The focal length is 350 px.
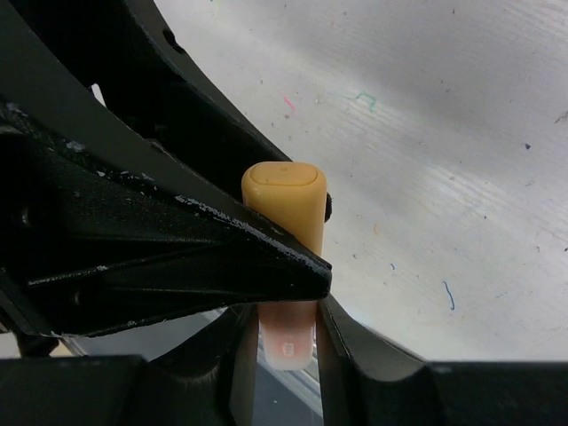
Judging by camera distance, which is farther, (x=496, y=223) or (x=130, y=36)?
(x=496, y=223)

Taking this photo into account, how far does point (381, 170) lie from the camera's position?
0.801 ft

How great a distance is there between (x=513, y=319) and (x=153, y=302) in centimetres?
23.8

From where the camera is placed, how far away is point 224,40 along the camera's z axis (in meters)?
0.271

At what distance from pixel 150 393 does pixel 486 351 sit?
278mm

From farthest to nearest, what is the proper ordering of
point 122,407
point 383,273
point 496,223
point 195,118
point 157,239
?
1. point 383,273
2. point 496,223
3. point 195,118
4. point 157,239
5. point 122,407

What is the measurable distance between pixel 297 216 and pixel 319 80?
0.178m

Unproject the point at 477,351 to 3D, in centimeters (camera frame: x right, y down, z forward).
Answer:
(13.9, 9.9, 25.8)

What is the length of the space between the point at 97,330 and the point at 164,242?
34mm

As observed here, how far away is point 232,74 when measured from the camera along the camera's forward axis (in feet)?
0.919

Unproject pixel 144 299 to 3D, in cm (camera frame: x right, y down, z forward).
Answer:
(-4.2, 2.3, 9.9)

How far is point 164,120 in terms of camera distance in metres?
0.112

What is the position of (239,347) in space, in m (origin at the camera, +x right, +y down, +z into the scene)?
(-0.013, 0.033, 0.089)

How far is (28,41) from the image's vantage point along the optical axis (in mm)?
65

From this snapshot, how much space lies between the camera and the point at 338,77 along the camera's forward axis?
0.234 meters

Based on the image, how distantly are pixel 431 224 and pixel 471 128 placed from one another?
0.223ft

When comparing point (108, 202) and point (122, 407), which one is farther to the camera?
point (108, 202)

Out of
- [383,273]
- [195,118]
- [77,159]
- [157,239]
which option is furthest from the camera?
[383,273]

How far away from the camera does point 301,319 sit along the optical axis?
0.126m

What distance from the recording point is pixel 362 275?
28.8cm

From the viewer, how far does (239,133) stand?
4.47 inches

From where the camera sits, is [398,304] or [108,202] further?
[398,304]

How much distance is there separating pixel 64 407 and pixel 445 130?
0.225 metres
